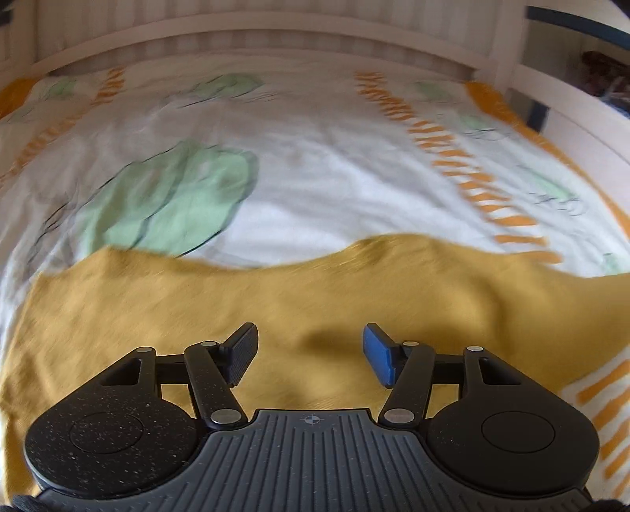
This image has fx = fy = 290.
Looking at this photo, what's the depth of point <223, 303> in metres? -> Somewhere near 0.188m.
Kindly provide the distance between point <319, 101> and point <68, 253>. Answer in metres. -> Around 0.553m.
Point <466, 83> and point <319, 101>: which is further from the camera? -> point <466, 83>
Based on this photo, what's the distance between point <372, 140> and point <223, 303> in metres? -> Best guess: 0.366m.
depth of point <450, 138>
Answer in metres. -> It's 0.478m away.
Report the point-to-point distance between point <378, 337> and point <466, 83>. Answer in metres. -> It comes to 1.125m.
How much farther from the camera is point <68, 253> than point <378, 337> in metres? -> Looks like 0.108m.
